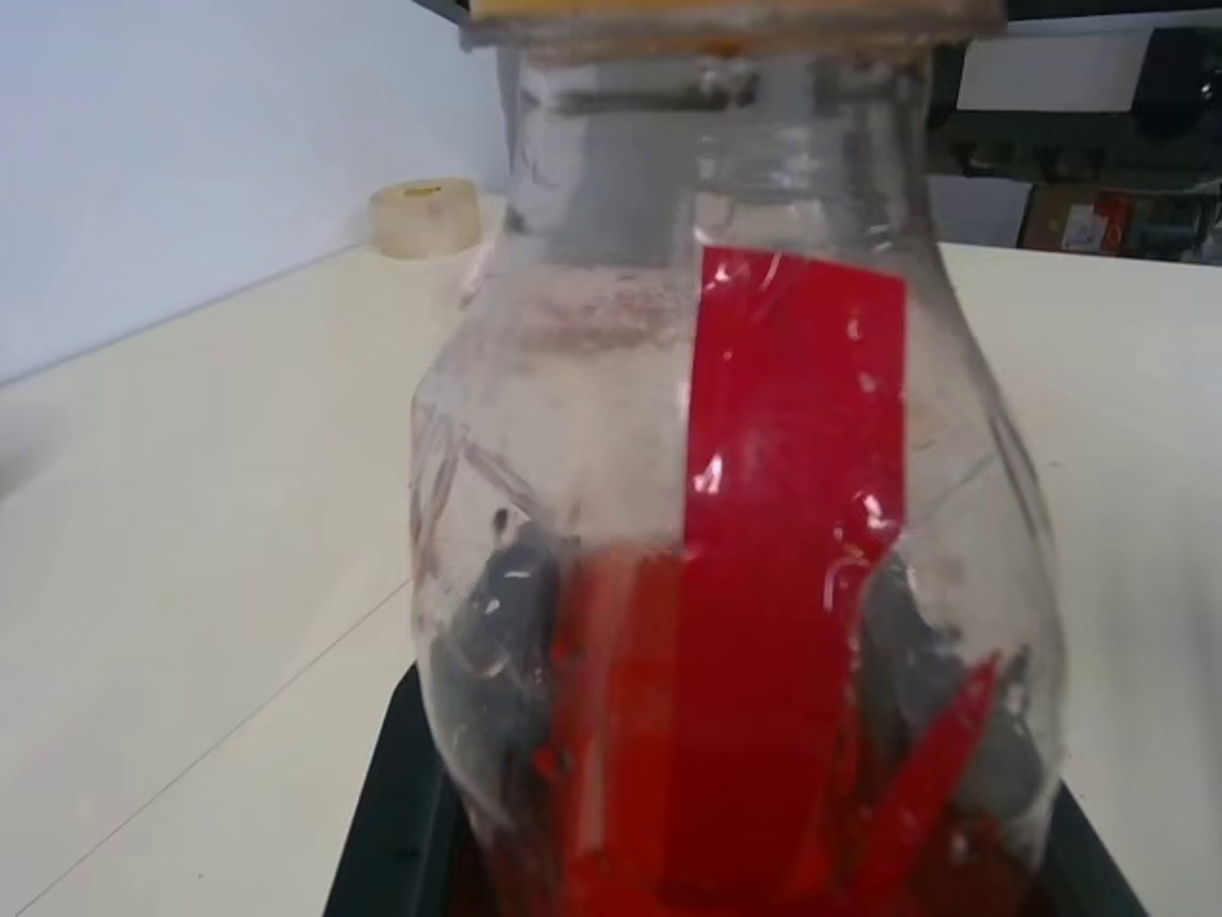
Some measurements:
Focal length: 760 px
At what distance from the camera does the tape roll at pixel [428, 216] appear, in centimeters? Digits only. 68.6
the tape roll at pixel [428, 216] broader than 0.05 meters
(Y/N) Y
